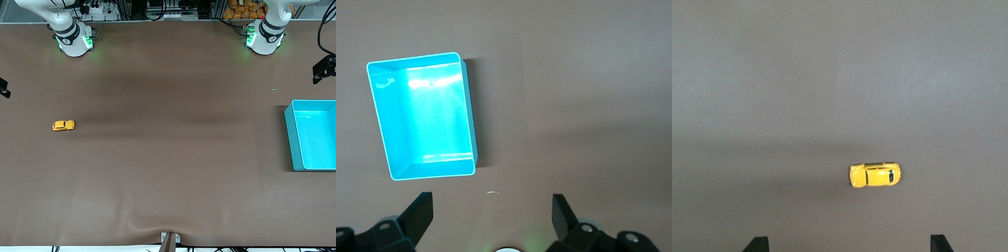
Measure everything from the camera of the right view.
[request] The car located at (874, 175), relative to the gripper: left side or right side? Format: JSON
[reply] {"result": "right"}
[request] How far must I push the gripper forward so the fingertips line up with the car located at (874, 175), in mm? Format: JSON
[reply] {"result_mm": 382}
